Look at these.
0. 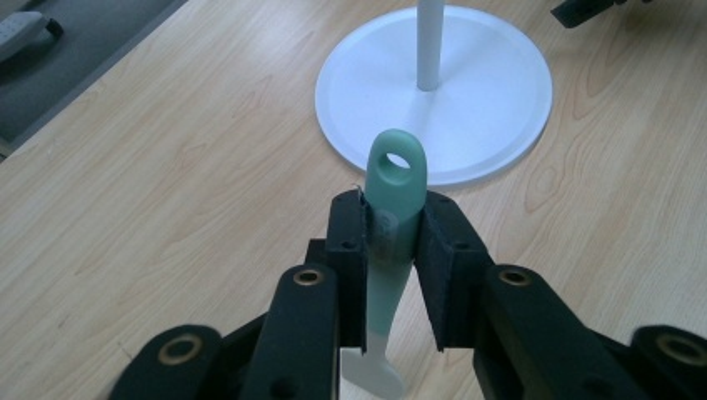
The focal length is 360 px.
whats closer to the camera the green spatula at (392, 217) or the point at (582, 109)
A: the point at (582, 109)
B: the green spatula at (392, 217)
B: the green spatula at (392, 217)

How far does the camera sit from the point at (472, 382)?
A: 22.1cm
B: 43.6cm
A: 22.1cm

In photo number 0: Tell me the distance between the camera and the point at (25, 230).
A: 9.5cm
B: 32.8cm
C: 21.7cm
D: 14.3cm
B: 32.8cm

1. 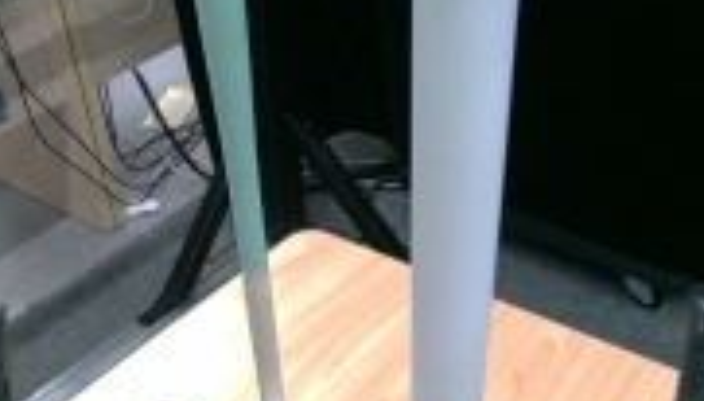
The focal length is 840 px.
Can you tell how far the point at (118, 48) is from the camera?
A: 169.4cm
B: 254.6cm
A: 169.4cm

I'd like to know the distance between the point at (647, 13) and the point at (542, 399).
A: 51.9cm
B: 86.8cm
B: 86.8cm

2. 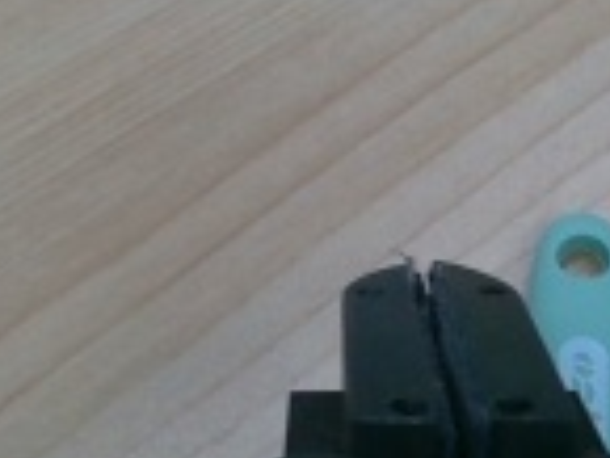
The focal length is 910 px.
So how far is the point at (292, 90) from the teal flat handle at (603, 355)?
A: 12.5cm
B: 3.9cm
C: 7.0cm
C: 7.0cm

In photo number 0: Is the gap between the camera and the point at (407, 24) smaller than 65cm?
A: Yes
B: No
A: Yes

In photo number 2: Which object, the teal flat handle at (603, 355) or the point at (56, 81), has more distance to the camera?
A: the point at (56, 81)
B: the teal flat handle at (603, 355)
A: the point at (56, 81)

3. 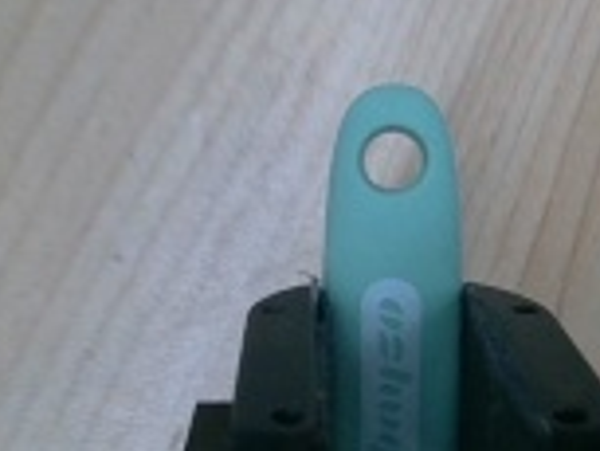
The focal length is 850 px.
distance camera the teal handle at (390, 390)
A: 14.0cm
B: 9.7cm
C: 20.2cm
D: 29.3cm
B: 9.7cm

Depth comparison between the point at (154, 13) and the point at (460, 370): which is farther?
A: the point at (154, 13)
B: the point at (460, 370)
A: the point at (154, 13)

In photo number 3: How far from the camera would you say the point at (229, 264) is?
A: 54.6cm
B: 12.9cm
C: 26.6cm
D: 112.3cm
B: 12.9cm

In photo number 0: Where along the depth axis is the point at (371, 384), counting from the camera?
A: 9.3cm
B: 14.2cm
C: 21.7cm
C: 21.7cm

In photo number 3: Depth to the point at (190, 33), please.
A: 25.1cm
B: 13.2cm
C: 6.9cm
B: 13.2cm

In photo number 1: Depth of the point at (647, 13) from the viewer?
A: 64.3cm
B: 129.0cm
B: 129.0cm

